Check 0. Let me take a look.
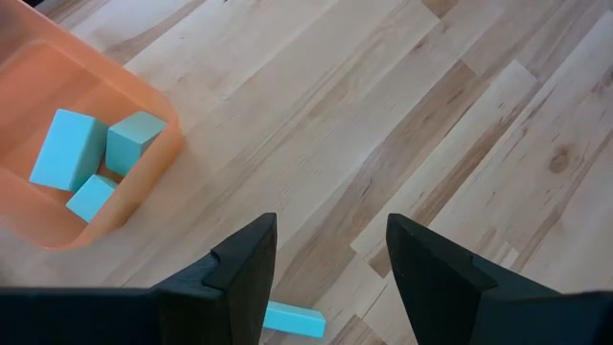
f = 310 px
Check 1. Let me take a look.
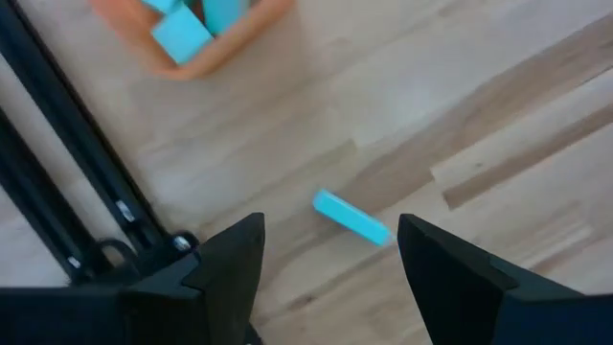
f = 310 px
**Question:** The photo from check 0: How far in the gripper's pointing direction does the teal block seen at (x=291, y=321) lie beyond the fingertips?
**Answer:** 92 mm.

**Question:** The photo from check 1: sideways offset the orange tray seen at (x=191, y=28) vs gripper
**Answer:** 90 mm to the left.

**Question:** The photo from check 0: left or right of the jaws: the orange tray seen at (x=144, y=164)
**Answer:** Left.

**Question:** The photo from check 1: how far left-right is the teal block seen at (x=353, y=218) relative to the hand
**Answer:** 24 mm to the right.

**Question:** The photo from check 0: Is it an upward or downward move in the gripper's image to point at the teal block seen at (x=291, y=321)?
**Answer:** Down.

